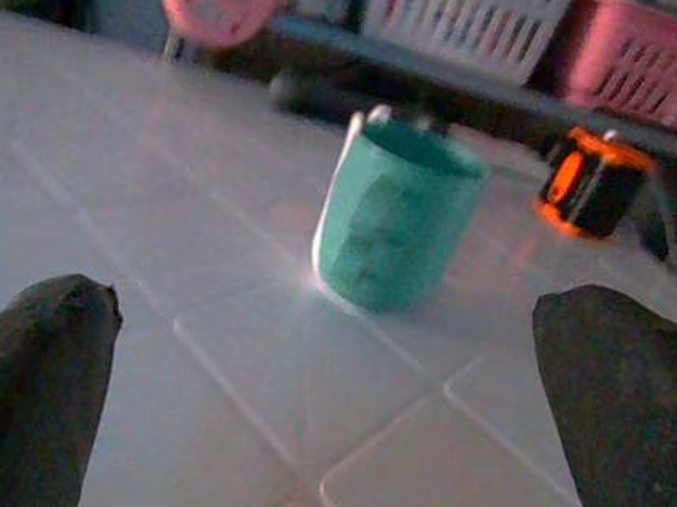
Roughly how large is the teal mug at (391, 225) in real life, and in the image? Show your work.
True span ≈ 11.1 cm
Opposite edges: (362, 305), (426, 132)
Apparent span = √((426 - 362)² + (305 - 132)²) = 184 px
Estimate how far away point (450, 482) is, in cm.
26.5
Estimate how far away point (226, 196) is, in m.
0.449
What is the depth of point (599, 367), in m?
0.083
